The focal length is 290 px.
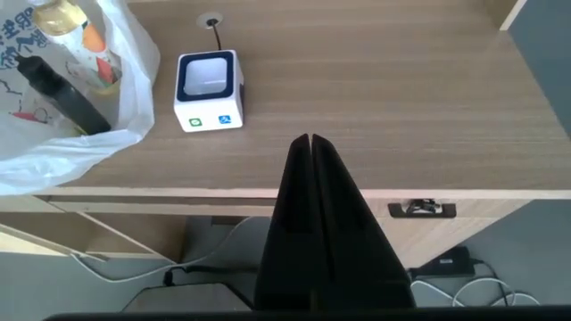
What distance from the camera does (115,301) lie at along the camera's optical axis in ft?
3.33

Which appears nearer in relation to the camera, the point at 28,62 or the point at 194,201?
the point at 28,62

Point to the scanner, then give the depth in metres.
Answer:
(208, 89), 0.437 metres

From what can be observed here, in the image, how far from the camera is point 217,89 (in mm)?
436

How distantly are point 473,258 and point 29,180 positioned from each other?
4.069 ft

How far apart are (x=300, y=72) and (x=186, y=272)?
85.0 centimetres

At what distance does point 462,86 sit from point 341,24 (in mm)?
263

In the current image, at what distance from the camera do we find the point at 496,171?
0.41 m

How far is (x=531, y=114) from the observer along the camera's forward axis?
1.514 feet

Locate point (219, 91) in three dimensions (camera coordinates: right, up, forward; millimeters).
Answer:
(-97, 102, 433)

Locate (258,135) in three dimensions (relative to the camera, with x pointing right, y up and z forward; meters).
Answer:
(-0.041, 0.040, 0.463)

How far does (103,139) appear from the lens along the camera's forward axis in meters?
0.39

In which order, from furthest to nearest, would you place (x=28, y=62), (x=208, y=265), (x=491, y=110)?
(x=208, y=265) → (x=491, y=110) → (x=28, y=62)

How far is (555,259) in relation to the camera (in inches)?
40.28

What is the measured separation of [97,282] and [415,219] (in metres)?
1.10

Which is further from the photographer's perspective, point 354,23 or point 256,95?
point 354,23

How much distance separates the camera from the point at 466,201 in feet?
1.50

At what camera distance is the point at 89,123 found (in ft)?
1.47
